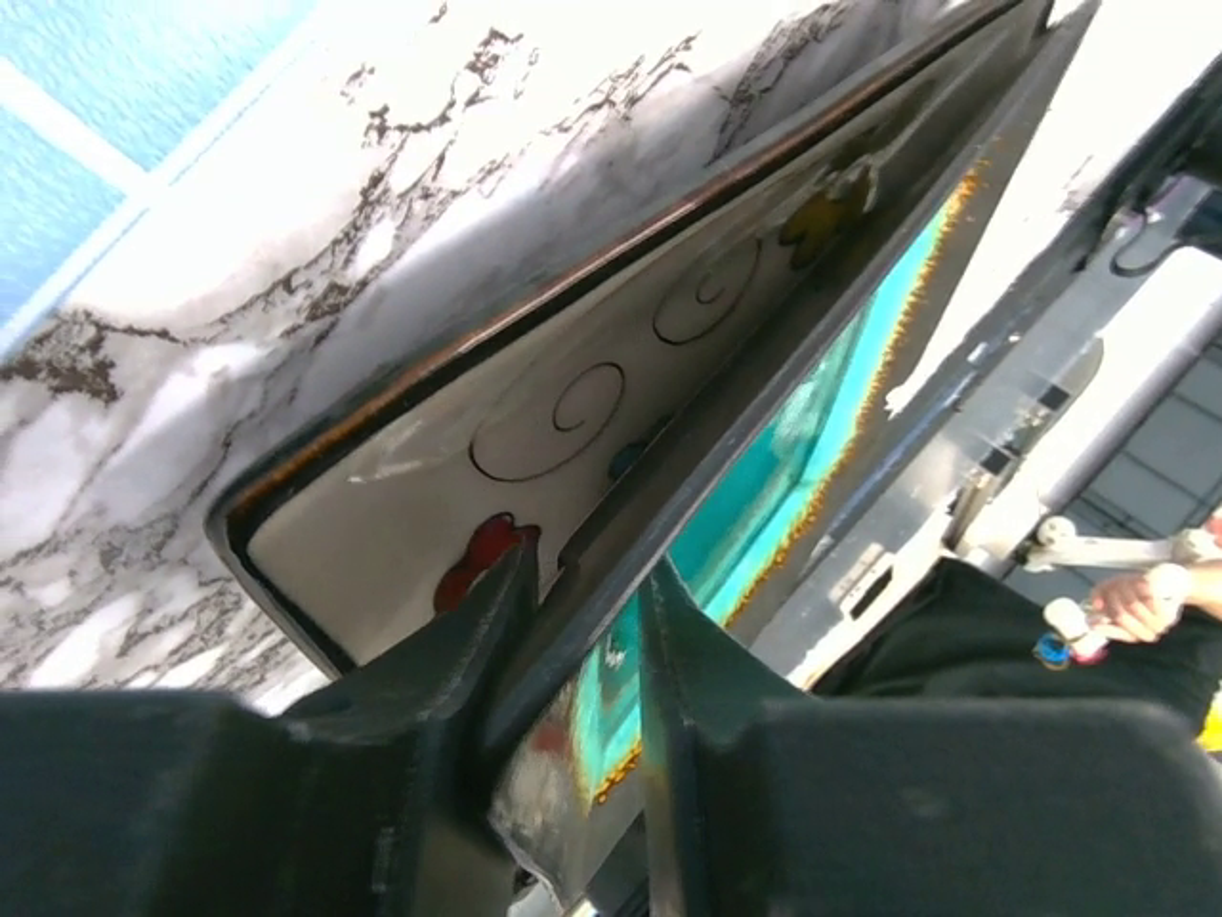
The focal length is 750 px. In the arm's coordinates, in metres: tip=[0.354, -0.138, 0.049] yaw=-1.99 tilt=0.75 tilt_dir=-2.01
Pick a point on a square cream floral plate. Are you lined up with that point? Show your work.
Square cream floral plate: pixel (575, 381)
Where the gripper would land if lowered straight down: (515, 496)
Offset right in the picture ≈ 0.017 m
Offset up in the picture ≈ 0.024 m
Picture right, in the arm's axes = (cos(yaw), sin(yaw)) = (cos(-1.99), sin(-1.99)) = (-0.407, -0.913)
Picture up, in the arm's axes = (-sin(yaw), cos(yaw)) = (0.913, -0.407)
Move = offset right × picture right + offset up × picture up = 0.017 × (-0.407, -0.913) + 0.024 × (0.913, -0.407) = (0.015, -0.025) m
New position = tip + move = (0.354, -0.138) + (0.015, -0.025) = (0.369, -0.163) m
Length of the move = √(0.015² + (-0.025)²) = 0.029 m
Lined up (within 0.02 m)? 0.029 ≥ 0.02, so no
